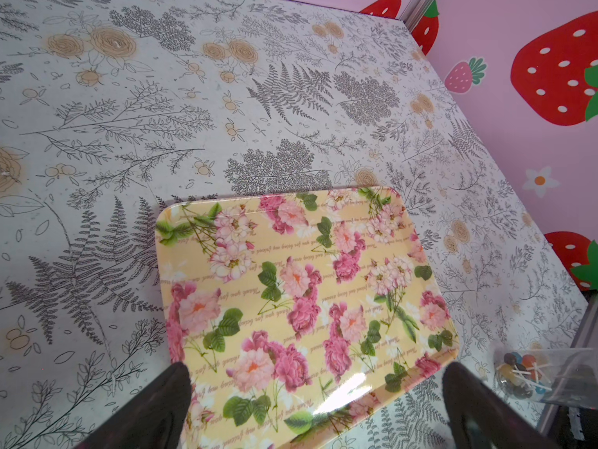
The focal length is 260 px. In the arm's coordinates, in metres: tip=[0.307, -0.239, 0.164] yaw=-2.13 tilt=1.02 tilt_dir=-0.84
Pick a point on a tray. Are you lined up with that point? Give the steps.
Tray: at (319, 259)
Where the gripper would land if lowered vertically: (244, 371)
Error right in the picture ≈ 0.066 m
Error up in the picture ≈ 0.099 m
Picture right, in the arm's axes = (cos(yaw), sin(yaw)) = (cos(-2.13), sin(-2.13)) = (-0.531, -0.848)
Picture up, in the arm's axes = (-sin(yaw), cos(yaw)) = (0.848, -0.531)
Move = error right × picture right + error up × picture up = 0.066 × (-0.531, -0.848) + 0.099 × (0.848, -0.531) = (0.049, -0.109) m
New position = tip + move = (0.307, -0.239) + (0.049, -0.109) = (0.356, -0.348) m
Length of the move = √(0.049² + (-0.109)²) = 0.120 m
Lined up (within 0.02 m)? 0.120 ≥ 0.02, so no
